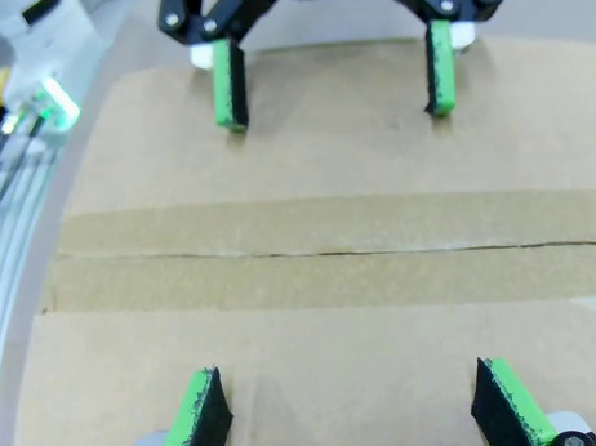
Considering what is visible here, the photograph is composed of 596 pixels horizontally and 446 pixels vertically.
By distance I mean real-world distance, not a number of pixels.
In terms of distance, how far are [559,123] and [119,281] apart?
210 mm

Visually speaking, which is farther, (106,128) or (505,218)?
(106,128)

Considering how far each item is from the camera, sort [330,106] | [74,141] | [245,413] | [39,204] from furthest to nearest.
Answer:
[39,204], [74,141], [330,106], [245,413]

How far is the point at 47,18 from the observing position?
1.609ft

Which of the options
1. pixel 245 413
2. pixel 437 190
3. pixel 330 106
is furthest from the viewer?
pixel 330 106

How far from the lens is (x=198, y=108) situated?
23.8 centimetres

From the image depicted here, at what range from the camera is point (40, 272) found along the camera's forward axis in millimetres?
338

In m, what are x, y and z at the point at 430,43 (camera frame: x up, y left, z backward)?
(0.079, -0.056, -0.191)

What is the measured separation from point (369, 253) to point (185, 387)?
86mm

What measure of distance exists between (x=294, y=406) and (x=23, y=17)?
54.9cm

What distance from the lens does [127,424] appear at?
0.522 feet

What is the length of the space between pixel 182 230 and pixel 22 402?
4.16 inches

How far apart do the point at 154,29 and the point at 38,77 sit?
0.20 metres

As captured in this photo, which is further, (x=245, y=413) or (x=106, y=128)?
(x=106, y=128)

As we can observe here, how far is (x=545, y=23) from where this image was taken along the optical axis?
0.38 metres

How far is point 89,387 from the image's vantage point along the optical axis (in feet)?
0.56

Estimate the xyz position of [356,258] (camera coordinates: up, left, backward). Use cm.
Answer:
(-1.3, -2.2, -17.7)

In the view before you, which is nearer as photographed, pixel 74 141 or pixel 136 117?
pixel 136 117

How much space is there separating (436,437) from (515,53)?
193 millimetres

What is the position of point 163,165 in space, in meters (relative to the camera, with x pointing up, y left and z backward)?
(0.028, 0.065, -0.222)

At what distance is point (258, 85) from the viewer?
238 millimetres

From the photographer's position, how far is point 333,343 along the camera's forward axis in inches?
6.38

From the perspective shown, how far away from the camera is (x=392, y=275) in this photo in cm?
17.1
